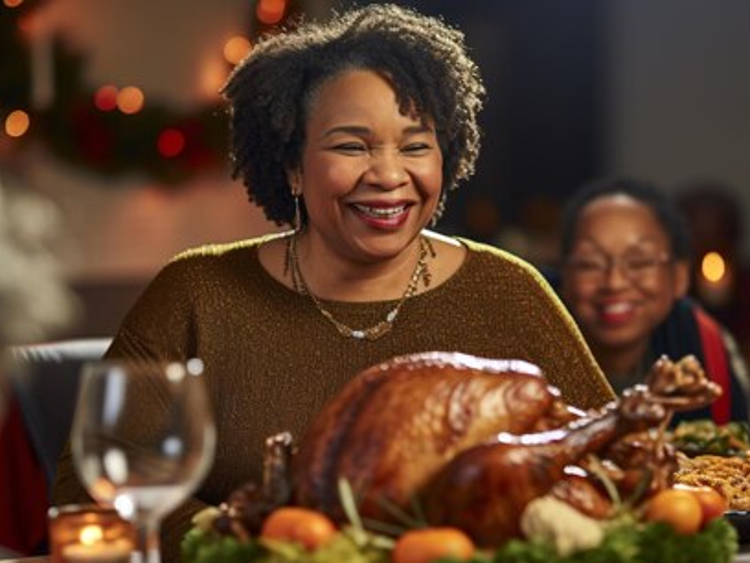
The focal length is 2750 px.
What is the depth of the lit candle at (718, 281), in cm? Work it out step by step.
Edge pixels: (717, 250), (714, 305)
Real size ≈ 10.6 cm
Apparent size = √((717 - 714)² + (305 - 250)²) = 55 px
Depth = focal length × real size / apparent size = 2750 × 10.6 / 55 = 530.0 cm
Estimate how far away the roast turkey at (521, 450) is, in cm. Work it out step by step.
Edge pixels: (295, 453), (672, 466)
Real size ≈ 28.2 cm
Apparent size = √((672 - 295)² + (466 - 453)²) = 377 px
Depth = focal length × real size / apparent size = 2750 × 28.2 / 377 = 205.7 cm
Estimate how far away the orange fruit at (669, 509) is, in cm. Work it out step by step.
Edge pixels: (643, 511), (702, 511)
Real size ≈ 4.3 cm
Apparent size = 702 - 643 = 59 px
Depth = focal length × real size / apparent size = 2750 × 4.3 / 59 = 200.4 cm
